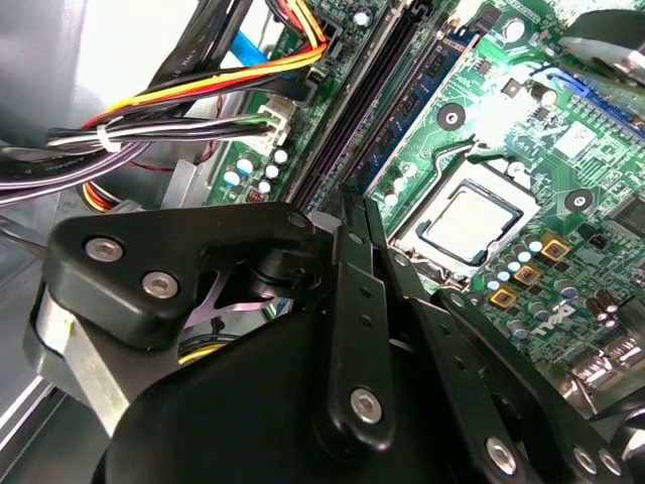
[request] Where in the image can you see the processor?
[reply] (469, 217)
